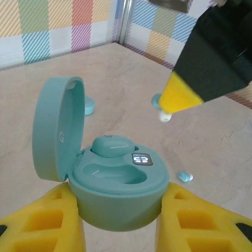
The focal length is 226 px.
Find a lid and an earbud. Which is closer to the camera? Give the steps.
Lid: at (56, 127), depth ≈ 6.7 cm
Earbud: at (184, 176), depth ≈ 39.6 cm
Compare the depths: 6.7 < 39.6
Answer: lid
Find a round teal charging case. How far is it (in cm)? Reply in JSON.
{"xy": [120, 197], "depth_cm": 7.0}
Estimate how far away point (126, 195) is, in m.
0.071
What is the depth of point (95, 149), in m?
0.104
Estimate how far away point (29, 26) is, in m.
0.607
